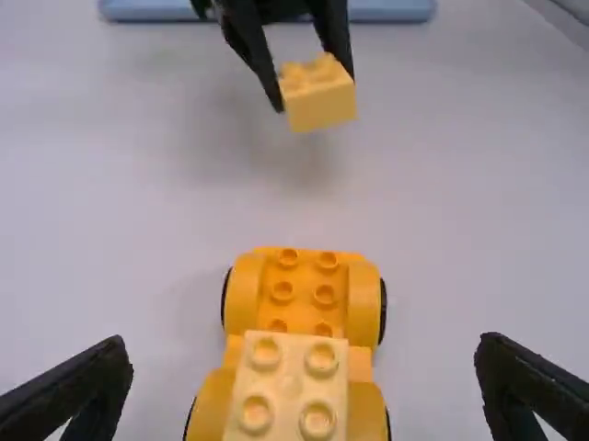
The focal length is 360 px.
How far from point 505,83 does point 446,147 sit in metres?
0.12

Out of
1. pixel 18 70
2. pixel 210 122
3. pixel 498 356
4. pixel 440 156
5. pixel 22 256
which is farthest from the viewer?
pixel 18 70

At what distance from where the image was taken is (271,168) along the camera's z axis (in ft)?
0.73

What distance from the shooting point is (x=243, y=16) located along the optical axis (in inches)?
6.56

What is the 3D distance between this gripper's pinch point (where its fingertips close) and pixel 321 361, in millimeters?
11

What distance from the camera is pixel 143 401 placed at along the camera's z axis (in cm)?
13.2

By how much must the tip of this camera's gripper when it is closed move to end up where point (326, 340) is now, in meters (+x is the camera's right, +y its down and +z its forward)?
(0.007, 0.000, 0.012)

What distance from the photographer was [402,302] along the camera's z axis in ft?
0.53

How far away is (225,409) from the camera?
3.90 inches

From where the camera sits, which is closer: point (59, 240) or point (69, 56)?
point (59, 240)

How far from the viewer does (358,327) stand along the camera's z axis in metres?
0.12

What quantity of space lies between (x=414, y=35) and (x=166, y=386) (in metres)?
0.39

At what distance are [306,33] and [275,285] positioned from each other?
0.33 m

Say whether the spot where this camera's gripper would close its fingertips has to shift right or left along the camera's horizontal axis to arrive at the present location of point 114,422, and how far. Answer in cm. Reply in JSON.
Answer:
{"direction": "left", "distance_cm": 4.6}

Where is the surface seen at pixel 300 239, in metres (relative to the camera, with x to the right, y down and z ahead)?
(-0.001, 0.008, 0.185)

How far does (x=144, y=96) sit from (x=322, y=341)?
0.26 metres

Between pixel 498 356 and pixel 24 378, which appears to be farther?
pixel 24 378

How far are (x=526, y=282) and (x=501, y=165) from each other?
0.09m

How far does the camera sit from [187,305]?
159 millimetres

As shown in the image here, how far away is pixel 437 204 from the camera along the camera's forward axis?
20.3cm

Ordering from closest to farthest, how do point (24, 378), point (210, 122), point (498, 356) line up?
point (498, 356) < point (24, 378) < point (210, 122)

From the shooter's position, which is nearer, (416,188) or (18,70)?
(416,188)

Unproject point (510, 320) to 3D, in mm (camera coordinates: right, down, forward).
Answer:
(90, 42, 155)

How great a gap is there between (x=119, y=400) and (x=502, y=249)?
6.94 inches

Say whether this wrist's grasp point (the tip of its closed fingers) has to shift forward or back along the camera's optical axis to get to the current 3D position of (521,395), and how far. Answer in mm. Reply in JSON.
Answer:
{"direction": "back", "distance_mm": 19}

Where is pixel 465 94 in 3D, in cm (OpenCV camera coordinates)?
(13.1, -10.5, 28.8)

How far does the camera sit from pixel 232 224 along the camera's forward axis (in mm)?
192
